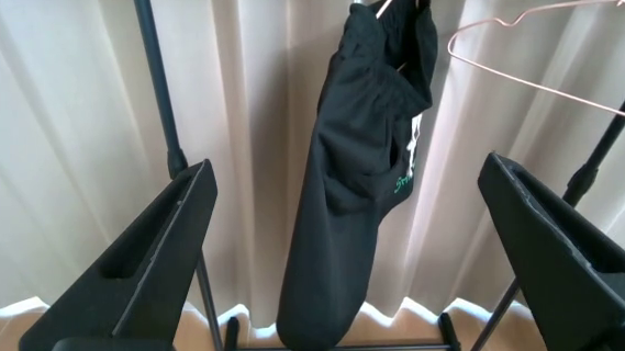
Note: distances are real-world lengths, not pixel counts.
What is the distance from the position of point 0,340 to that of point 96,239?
59.7 centimetres

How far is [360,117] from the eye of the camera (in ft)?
1.462

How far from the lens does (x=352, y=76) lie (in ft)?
1.402

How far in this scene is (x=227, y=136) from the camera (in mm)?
823

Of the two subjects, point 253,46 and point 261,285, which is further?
point 261,285

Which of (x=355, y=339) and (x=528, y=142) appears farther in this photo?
(x=355, y=339)

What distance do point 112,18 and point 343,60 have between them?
49.9 centimetres

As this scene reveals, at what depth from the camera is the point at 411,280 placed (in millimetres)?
1236

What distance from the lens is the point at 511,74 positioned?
74.8 centimetres

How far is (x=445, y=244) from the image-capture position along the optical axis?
1.095 m

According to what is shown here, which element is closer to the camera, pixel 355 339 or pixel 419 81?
pixel 419 81

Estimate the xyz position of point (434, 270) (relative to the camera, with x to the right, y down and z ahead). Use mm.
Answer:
(410, 320, 1183)

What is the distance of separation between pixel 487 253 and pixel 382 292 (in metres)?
0.360

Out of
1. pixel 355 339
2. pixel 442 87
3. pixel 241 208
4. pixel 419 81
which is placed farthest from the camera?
pixel 355 339

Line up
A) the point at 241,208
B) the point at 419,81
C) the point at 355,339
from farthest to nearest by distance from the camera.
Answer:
1. the point at 355,339
2. the point at 241,208
3. the point at 419,81

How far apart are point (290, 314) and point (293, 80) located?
0.449 meters

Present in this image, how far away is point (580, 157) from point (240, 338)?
1.191 m

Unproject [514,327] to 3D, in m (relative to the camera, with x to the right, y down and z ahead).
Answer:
(0.761, 0.574, 1.302)

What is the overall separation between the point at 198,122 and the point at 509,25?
66.4 cm

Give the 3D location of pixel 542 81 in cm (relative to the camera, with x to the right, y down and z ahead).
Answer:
(47.5, -19.5, 72.7)

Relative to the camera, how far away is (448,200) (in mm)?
1005

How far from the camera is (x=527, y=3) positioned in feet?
2.172

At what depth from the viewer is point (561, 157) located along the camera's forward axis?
2.886 ft
